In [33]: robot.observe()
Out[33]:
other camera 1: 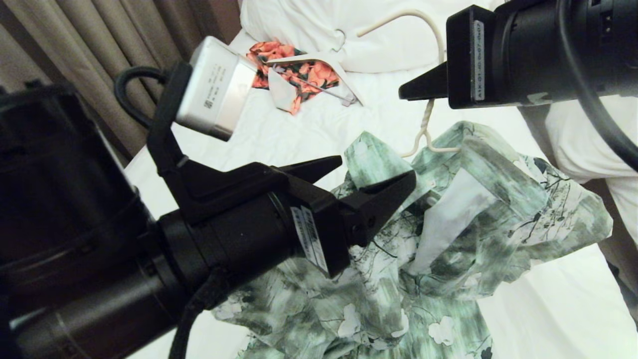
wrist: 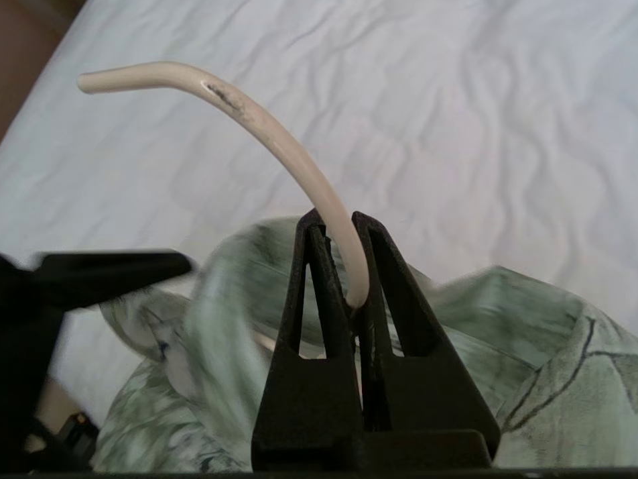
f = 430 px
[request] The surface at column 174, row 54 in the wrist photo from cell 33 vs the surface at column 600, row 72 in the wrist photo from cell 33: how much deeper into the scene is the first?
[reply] 165 mm more distance.
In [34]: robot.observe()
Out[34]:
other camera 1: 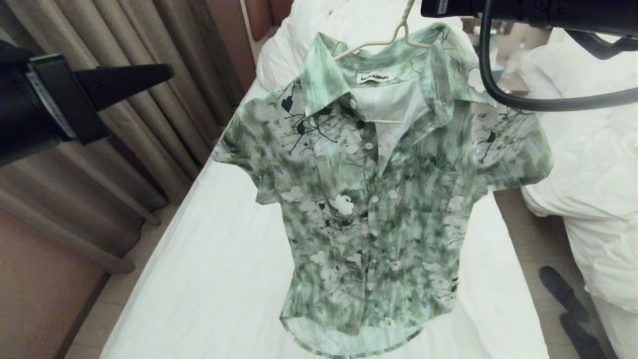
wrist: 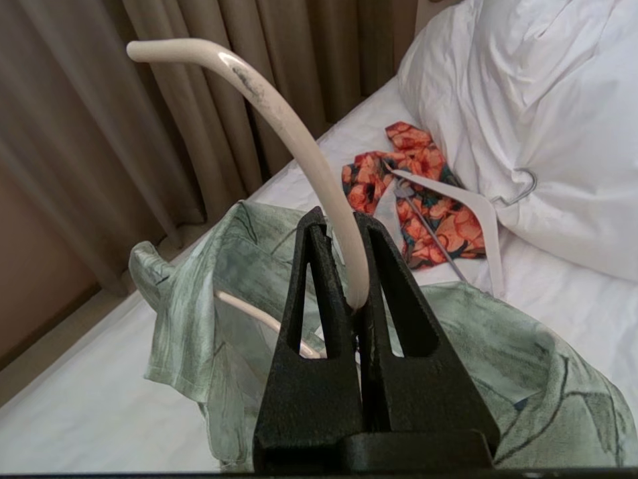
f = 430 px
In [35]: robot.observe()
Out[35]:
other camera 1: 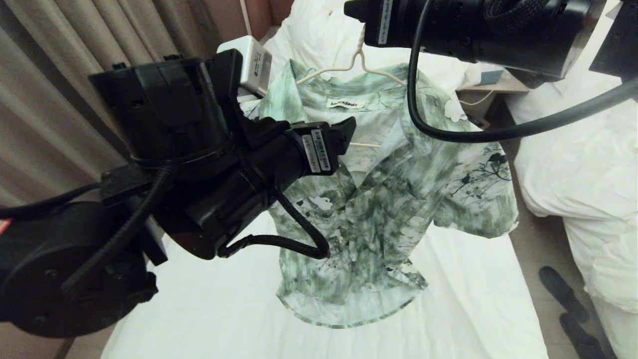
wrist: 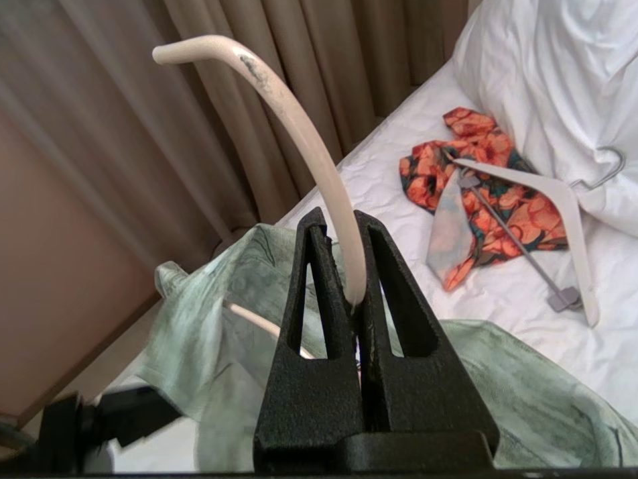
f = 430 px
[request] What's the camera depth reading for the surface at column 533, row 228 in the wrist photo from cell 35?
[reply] Looks like 854 mm.
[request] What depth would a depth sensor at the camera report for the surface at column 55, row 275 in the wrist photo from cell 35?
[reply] I'd say 1503 mm.
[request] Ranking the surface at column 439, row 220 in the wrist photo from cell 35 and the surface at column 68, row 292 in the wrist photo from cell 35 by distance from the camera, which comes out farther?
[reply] I'd go with the surface at column 68, row 292 in the wrist photo from cell 35.
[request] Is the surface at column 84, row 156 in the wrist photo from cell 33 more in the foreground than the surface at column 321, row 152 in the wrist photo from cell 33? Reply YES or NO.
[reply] NO
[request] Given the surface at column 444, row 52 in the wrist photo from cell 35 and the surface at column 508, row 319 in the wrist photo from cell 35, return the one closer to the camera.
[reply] The nearer one is the surface at column 508, row 319 in the wrist photo from cell 35.
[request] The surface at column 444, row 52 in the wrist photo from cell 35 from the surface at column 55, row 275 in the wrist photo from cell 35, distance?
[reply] Estimated: 1849 mm.
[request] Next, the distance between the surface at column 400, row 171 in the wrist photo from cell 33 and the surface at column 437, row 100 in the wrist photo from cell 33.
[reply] I'd say 90 mm.
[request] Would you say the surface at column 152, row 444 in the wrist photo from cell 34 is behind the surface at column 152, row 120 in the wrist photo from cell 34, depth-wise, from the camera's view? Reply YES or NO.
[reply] NO
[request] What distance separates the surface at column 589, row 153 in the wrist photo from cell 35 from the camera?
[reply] Close to 793 mm.
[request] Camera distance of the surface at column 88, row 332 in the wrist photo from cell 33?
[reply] Roughly 532 mm from the viewpoint.
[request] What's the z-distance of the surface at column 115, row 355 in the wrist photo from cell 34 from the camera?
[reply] I'd estimate 840 mm.
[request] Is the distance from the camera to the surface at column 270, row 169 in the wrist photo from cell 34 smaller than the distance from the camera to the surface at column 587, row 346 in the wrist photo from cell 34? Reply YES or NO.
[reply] NO
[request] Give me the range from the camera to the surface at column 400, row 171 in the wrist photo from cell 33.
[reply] Approximately 463 mm.
